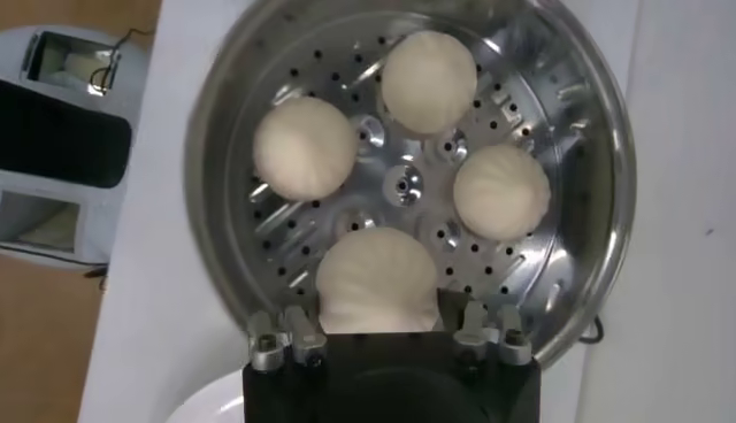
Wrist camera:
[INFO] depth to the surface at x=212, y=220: 0.25 m
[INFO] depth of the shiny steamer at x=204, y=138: 0.23 m
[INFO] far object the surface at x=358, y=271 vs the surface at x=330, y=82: The surface at x=330, y=82
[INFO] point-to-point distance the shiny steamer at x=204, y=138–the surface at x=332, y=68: 0.13 m
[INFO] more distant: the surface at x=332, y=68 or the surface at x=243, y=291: The surface at x=332, y=68
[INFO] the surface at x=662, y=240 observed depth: 0.50 m
